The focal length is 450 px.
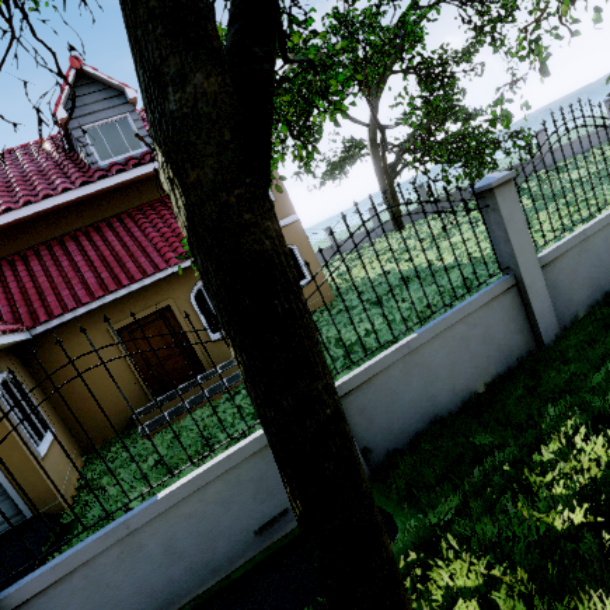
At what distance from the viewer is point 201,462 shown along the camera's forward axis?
7.11 m

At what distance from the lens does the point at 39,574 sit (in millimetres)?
4018

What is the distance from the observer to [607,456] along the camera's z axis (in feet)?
12.4

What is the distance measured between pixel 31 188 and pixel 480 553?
14.5 metres

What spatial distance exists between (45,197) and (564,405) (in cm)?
1337

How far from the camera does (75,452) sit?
35.1ft

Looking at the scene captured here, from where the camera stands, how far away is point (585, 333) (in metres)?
6.27

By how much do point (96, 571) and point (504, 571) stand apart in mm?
3697

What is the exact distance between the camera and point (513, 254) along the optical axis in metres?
6.17

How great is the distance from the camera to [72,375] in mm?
11441

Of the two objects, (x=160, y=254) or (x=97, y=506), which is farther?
(x=160, y=254)

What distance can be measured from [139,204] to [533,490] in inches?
527

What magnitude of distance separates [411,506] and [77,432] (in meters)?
9.82

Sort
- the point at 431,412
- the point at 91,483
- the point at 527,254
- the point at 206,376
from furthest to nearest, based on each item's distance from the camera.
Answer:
the point at 206,376 > the point at 91,483 > the point at 527,254 > the point at 431,412

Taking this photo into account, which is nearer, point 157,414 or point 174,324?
point 157,414

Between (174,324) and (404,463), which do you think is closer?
(404,463)

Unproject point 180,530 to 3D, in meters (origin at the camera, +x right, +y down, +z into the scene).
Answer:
(-1.27, 2.33, 4.50)

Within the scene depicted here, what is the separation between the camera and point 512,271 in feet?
20.7

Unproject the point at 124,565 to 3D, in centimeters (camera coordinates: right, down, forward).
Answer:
(-176, 257, 429)

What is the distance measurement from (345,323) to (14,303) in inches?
331

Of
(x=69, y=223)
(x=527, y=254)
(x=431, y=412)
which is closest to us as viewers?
(x=431, y=412)

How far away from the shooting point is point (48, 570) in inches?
159

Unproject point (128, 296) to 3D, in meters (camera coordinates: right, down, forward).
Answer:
(-4.53, -0.16, 12.00)
